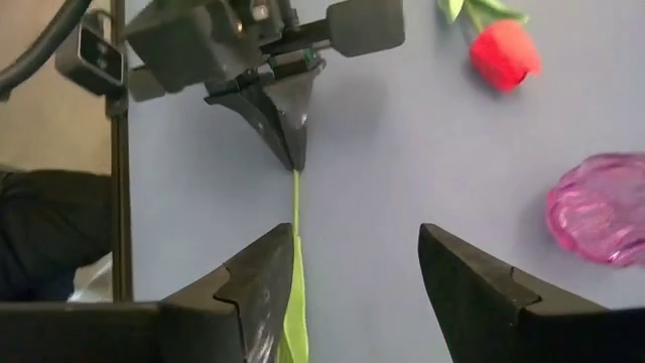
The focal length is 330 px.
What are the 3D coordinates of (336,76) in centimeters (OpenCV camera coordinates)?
(0.7, -9.0, 27.3)

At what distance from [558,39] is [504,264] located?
24.1cm

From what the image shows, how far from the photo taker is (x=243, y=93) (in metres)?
0.213

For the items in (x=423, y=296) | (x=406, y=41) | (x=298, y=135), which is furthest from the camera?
(x=406, y=41)

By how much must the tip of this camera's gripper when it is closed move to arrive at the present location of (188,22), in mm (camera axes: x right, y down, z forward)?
(-67, -84, 23)

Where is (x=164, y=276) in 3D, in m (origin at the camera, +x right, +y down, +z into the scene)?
(-0.131, 0.075, 0.262)

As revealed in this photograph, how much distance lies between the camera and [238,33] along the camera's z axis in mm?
145

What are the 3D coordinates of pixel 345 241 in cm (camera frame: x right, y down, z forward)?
(1.3, 4.2, 23.5)

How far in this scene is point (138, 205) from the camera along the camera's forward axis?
0.286 m

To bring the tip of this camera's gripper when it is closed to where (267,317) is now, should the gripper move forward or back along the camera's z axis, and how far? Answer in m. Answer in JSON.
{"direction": "back", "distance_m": 0.033}

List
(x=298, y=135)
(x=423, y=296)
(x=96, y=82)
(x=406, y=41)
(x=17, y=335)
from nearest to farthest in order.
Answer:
(x=17, y=335) < (x=423, y=296) < (x=298, y=135) < (x=406, y=41) < (x=96, y=82)

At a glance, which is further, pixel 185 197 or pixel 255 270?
pixel 185 197

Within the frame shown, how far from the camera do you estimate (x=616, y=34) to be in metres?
0.228

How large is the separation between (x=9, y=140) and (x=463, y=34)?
2081mm

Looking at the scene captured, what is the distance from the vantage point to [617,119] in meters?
0.214

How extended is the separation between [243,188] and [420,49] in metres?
0.181

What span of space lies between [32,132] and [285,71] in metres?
1.897

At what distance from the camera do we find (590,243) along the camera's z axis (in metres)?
0.177

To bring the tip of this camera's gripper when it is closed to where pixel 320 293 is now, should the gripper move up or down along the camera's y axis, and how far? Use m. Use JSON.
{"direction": "down", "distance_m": 0.059}

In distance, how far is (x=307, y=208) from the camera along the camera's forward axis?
0.248 meters

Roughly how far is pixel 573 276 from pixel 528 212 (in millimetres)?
45

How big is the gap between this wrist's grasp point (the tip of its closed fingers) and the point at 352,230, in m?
0.128

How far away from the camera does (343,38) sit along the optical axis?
0.186 meters

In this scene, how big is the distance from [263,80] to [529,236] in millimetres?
202

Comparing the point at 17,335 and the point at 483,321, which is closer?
the point at 17,335

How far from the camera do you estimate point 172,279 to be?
0.850 ft

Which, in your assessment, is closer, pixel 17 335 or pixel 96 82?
pixel 17 335
